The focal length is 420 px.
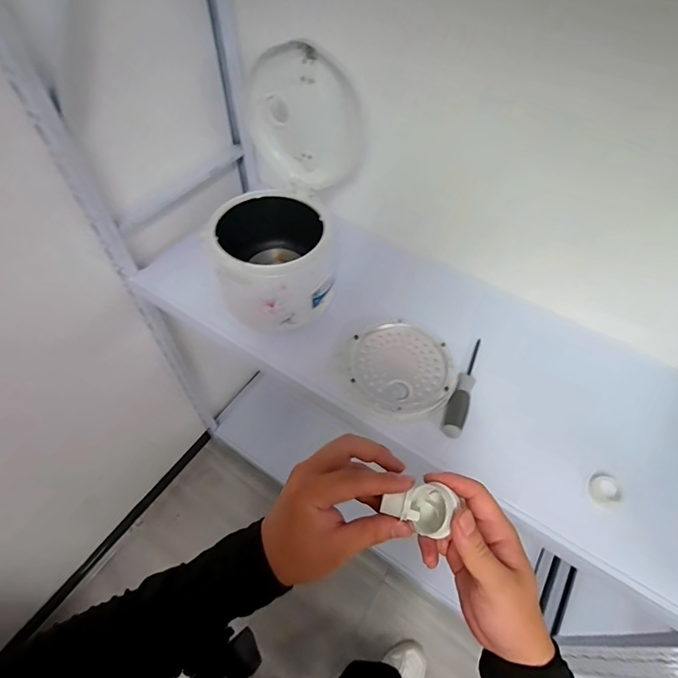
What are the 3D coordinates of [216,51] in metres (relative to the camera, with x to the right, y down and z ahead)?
(-0.234, -0.549, 0.801)

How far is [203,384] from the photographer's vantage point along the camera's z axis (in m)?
1.39

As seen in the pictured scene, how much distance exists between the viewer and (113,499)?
1.35m

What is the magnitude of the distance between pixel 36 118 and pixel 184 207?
344 mm

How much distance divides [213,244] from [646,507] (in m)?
0.83

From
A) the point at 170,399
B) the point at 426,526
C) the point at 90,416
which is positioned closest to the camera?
the point at 426,526

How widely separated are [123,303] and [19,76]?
47.9 cm

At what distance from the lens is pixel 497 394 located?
0.92 metres

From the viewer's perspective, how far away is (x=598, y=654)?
0.84 metres

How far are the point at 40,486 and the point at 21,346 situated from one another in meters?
0.47

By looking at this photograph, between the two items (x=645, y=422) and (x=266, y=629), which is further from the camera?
(x=266, y=629)

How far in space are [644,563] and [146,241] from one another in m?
1.11

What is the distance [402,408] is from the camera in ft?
2.23

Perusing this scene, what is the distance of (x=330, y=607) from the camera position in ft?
4.65

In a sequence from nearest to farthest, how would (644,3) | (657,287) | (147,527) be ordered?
(644,3) < (657,287) < (147,527)

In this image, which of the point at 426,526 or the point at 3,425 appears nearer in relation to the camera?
the point at 426,526

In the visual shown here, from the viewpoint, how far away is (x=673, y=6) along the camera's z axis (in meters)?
0.61

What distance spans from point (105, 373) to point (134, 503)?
0.65 metres

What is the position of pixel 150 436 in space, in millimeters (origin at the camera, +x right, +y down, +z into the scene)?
(-604, 312, 1346)

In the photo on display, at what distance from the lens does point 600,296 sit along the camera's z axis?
82.2 cm

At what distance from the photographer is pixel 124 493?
139.2 centimetres

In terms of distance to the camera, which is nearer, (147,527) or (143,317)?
(143,317)

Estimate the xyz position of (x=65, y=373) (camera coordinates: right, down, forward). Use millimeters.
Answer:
(-636, 79, 974)
